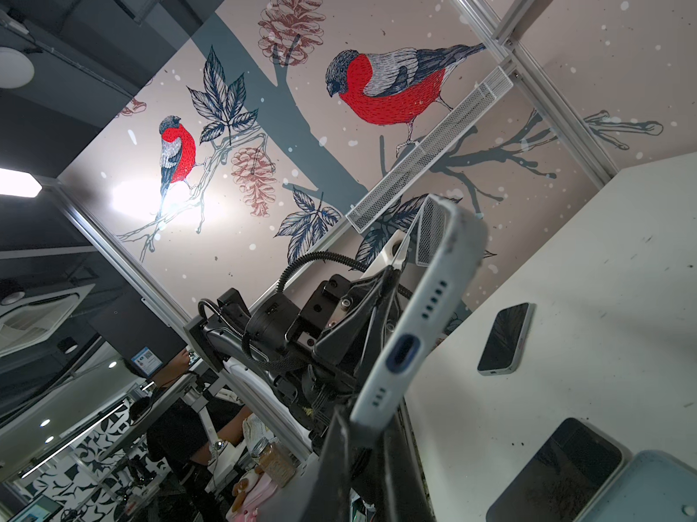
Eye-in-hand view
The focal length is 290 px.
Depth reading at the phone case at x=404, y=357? 7.8 cm
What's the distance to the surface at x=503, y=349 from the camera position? 48.9 cm
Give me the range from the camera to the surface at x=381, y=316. 18.9 cm
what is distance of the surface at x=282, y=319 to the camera 30.3 cm
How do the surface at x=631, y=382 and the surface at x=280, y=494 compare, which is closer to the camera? The surface at x=631, y=382
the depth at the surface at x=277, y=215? 76.8 cm
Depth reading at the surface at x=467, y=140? 72.6 cm
